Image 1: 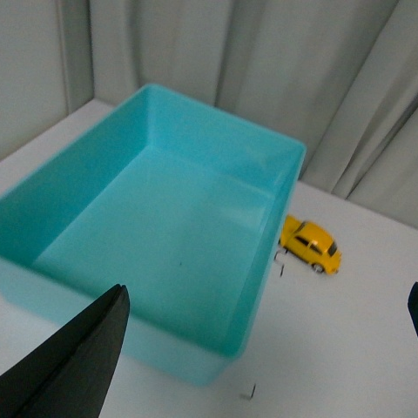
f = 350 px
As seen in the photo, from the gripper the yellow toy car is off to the right.
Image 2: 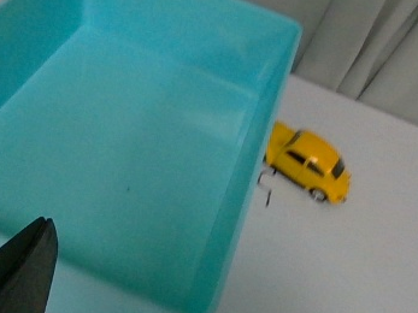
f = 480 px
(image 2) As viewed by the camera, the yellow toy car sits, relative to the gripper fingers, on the right.
